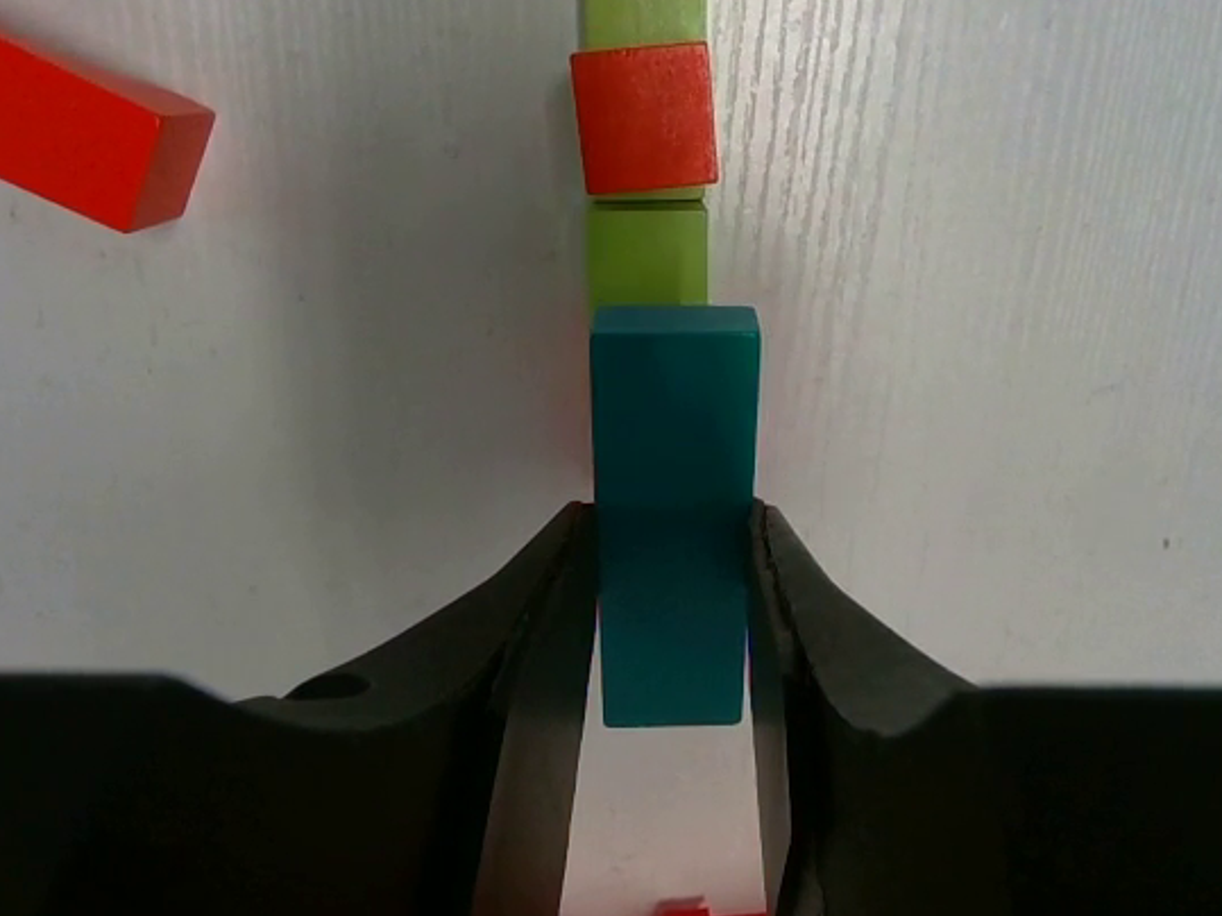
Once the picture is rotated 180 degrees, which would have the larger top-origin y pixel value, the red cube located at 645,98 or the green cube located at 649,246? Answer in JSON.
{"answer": "the red cube"}
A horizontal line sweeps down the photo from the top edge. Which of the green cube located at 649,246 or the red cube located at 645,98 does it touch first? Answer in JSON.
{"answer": "the red cube"}
